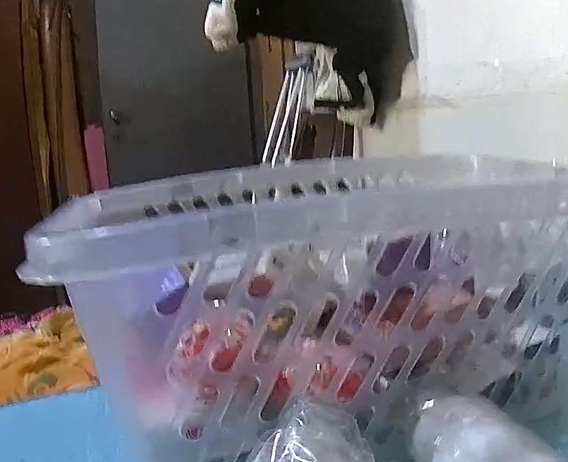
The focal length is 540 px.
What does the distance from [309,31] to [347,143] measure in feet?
1.536

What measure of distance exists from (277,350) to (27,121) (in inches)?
89.81

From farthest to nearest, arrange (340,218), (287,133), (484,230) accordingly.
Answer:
(287,133)
(484,230)
(340,218)

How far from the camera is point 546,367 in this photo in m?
0.247

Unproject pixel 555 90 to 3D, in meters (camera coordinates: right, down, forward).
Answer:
(0.490, -0.284, 0.891)

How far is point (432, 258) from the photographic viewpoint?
0.206m

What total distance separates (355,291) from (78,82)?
269.8cm

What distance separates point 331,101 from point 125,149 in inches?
55.25

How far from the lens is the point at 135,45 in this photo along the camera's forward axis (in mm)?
2500

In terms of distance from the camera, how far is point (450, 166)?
38.3 cm

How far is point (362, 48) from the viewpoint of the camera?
1.347m

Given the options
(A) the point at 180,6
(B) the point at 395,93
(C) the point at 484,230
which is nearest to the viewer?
(C) the point at 484,230

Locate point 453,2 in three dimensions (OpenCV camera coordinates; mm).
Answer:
(378, -550, 1136)

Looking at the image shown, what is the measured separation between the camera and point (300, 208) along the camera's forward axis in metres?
0.183

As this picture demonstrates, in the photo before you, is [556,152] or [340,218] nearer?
[340,218]

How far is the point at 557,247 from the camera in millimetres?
226

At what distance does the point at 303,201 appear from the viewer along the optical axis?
18.2 centimetres

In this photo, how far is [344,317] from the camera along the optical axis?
20.4 centimetres

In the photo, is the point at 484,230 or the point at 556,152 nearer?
the point at 484,230

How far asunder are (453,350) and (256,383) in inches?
3.48

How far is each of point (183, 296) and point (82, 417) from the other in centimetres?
17.1

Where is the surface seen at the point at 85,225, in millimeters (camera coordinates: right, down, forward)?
(-112, -7, 294)

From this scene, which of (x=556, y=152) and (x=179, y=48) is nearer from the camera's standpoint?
(x=556, y=152)
